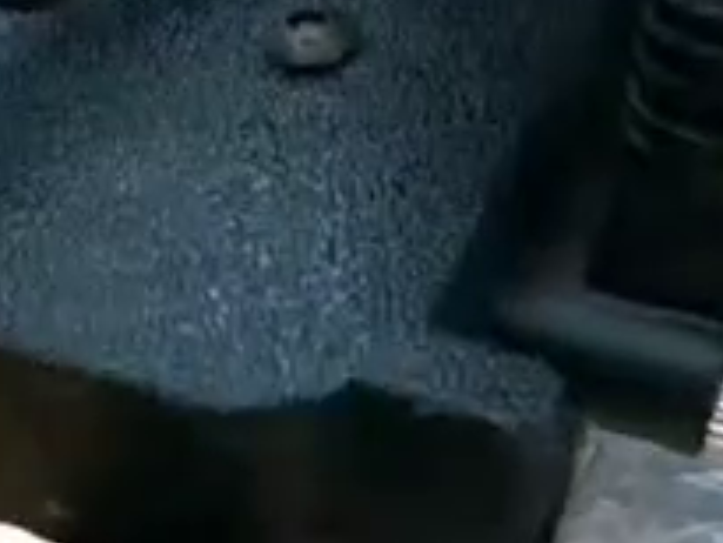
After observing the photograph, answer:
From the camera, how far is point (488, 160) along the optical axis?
0.071m

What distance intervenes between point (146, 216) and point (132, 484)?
0.057 feet

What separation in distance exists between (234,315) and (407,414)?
0.012 metres

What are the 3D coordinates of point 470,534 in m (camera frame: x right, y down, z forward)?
(0.007, 0.016, 0.070)

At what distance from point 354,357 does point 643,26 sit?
0.030 metres

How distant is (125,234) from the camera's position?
0.071 meters

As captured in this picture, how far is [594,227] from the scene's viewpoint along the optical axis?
2.88 inches

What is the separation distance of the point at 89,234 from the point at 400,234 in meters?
0.019

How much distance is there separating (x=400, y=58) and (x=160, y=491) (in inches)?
1.28

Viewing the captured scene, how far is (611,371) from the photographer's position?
0.070 metres

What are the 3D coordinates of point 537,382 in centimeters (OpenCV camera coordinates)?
(1.0, 0.6, 6.4)

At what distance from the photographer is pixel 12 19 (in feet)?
0.270

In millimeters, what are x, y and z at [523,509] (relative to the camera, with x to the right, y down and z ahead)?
(10, 14, 68)

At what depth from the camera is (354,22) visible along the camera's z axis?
0.260ft

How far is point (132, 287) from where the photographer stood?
6.8 cm

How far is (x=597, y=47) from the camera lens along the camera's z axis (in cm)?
7.7

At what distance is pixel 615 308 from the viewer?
0.072 m
